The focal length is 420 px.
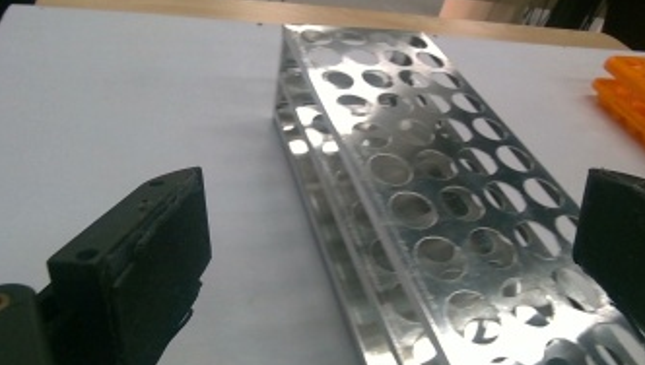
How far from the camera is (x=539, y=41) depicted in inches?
22.72

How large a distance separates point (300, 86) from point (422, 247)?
0.488 ft

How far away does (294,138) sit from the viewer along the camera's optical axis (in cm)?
27.6

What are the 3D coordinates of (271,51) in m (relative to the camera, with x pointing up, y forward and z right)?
(0.117, 0.377, -0.045)

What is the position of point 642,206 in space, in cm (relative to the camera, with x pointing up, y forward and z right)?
(-0.5, 7.7, 6.2)

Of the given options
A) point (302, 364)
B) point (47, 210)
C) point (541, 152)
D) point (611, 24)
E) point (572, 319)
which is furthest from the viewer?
point (611, 24)

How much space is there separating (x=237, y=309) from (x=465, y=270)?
109mm

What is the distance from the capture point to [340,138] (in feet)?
0.62

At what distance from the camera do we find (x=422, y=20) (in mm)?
552

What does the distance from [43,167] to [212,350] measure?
144 mm

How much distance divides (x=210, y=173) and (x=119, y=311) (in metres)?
0.20

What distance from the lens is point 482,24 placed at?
58.5 centimetres

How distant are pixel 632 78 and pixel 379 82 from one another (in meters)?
0.31

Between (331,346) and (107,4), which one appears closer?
(331,346)

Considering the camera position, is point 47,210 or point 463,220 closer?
point 463,220

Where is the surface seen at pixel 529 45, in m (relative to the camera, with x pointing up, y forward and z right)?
(0.171, 0.508, 0.259)

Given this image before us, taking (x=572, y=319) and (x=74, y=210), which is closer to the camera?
(x=572, y=319)

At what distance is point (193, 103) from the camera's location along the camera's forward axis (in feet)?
1.00

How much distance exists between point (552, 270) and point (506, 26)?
0.54 m

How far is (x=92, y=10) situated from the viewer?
371 millimetres

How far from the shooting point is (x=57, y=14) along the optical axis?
0.36 metres

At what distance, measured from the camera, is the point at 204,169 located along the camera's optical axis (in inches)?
10.26

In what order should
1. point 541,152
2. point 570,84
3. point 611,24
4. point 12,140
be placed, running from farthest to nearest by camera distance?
point 611,24 → point 570,84 → point 541,152 → point 12,140
